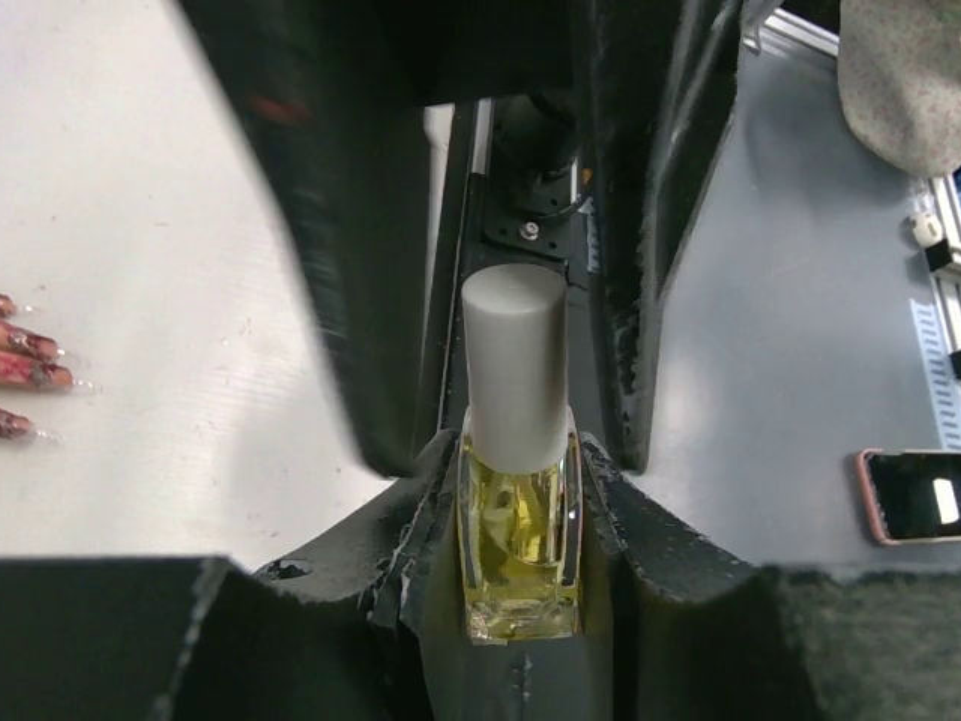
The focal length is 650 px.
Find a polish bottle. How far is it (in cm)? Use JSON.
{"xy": [518, 502], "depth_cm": 11.1}
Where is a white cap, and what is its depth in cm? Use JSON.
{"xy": [514, 293], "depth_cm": 9.7}
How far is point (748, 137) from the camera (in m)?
0.653
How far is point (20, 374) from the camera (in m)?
0.318
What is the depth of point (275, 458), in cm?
36.6
